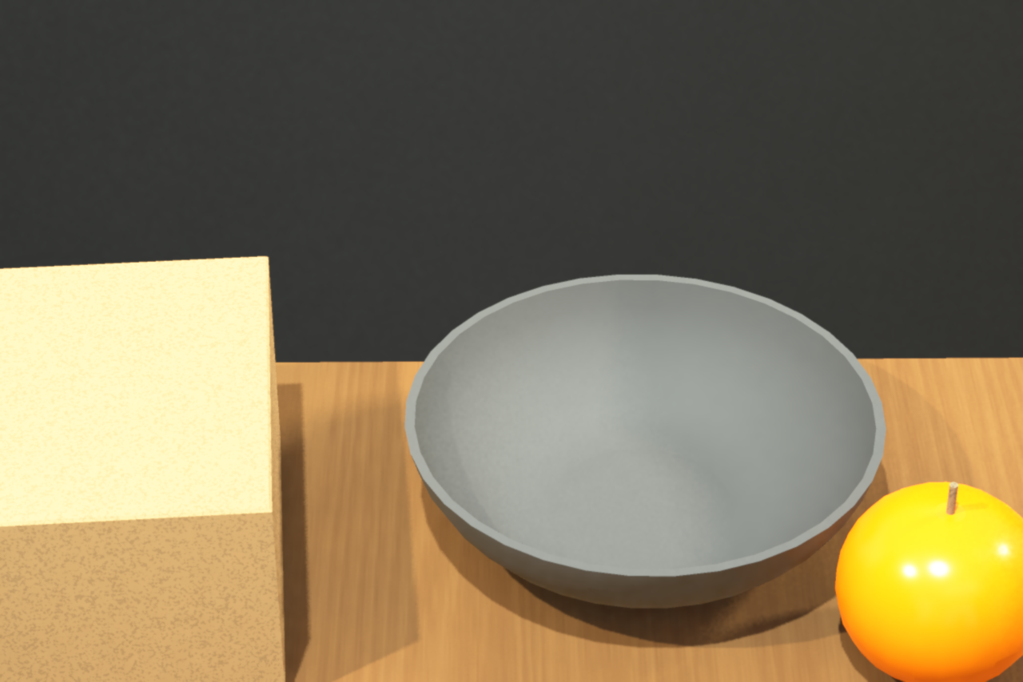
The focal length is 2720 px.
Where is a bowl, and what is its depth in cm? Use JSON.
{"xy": [644, 438], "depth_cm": 88.1}
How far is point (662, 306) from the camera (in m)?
0.890
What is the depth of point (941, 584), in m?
0.761
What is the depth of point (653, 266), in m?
1.225
